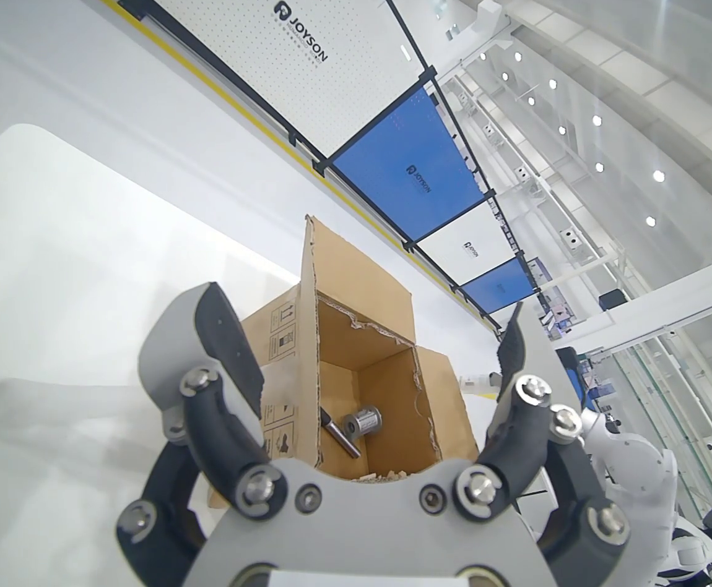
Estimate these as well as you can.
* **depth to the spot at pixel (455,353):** 3.22 m.
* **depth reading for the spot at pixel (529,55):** 5.74 m.
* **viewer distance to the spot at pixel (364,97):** 2.10 m.
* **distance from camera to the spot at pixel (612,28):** 4.17 m.
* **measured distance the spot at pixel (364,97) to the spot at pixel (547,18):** 6.13 m.
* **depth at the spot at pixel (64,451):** 0.27 m.
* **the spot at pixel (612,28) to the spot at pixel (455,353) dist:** 6.10 m.
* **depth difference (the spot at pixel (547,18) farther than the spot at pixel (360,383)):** 4.45 m.
